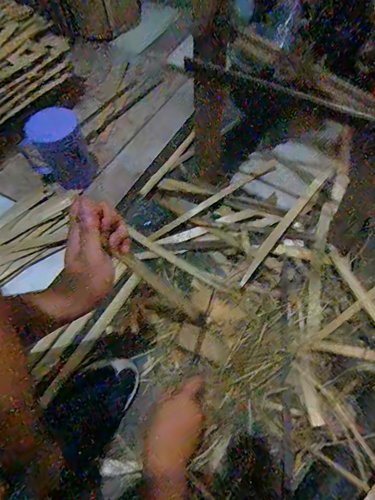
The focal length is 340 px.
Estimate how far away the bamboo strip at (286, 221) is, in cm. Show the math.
Edge pixels: (329, 169), (239, 282)
Physical span ≈ 30.4 cm
Apparent span = √((329 − 239)² + (282 − 169)²) = 144 px
Depth = focal length × physical span / apparent span = 340 × 30.4 / 144 = 71.8 cm
